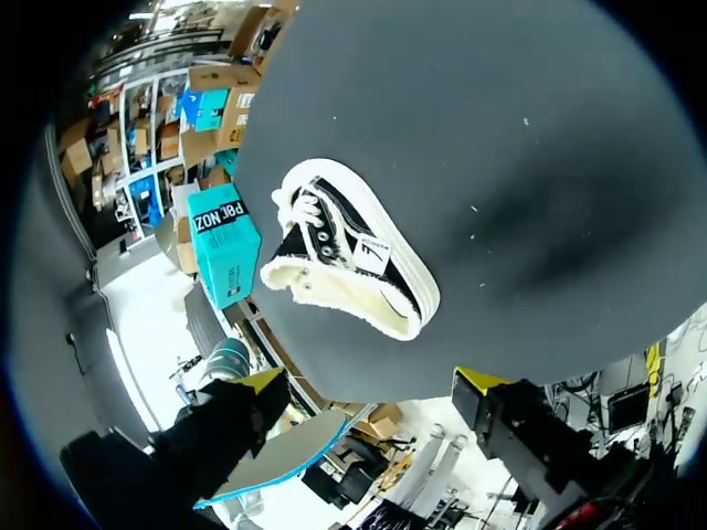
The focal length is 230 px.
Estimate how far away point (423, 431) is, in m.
1.825
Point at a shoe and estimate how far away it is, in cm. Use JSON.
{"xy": [347, 265], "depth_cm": 21.3}
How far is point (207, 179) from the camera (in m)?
1.589
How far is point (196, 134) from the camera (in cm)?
103.0
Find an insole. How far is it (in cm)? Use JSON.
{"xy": [277, 456], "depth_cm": 16.2}
